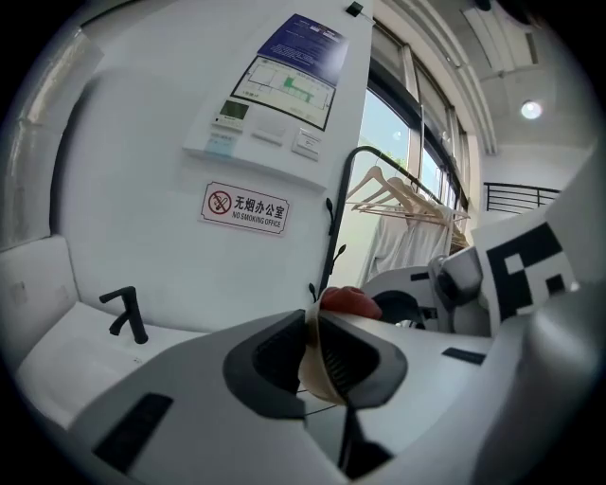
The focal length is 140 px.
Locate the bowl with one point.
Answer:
[318, 371]

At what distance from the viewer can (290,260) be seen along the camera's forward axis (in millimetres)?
464

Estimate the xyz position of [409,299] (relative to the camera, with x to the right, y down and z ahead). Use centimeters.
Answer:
(8.3, 4.7, 9.4)

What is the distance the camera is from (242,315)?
431 millimetres

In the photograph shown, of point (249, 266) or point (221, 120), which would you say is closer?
point (221, 120)

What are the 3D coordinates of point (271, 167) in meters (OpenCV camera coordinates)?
(-0.092, -0.198, 0.351)

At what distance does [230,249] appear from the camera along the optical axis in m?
0.39

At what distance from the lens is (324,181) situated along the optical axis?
0.42m

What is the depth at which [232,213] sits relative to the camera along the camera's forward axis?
0.38m

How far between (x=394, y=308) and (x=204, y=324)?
0.55m

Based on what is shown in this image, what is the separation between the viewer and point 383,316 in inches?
4.53

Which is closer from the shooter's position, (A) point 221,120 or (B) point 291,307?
(A) point 221,120

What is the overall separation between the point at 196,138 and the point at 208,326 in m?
0.57

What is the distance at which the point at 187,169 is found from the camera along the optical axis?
0.993 feet

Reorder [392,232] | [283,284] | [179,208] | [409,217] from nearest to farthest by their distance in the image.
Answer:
1. [179,208]
2. [283,284]
3. [409,217]
4. [392,232]

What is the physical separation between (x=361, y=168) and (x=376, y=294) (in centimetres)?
55.4

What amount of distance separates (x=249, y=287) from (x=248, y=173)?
35.0 centimetres

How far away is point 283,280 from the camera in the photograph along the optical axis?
46.7 cm
